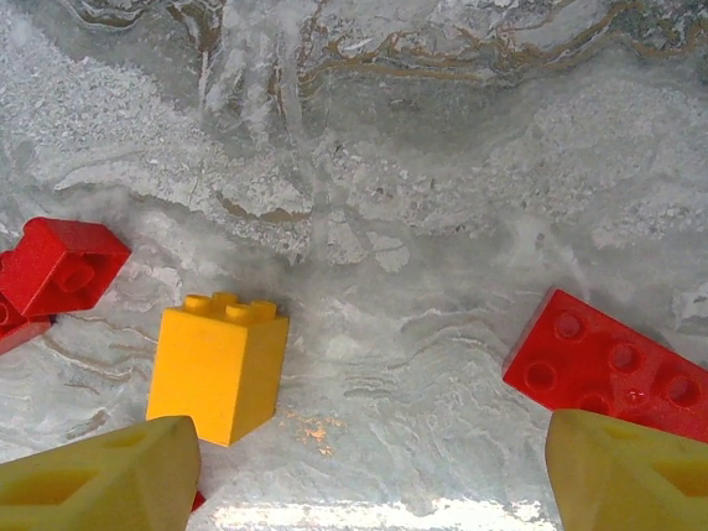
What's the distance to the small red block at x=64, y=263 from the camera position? around 17 cm
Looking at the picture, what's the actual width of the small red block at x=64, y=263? around 4 cm
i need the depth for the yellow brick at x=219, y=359 around 15 cm
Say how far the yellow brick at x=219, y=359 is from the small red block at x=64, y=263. around 7 cm
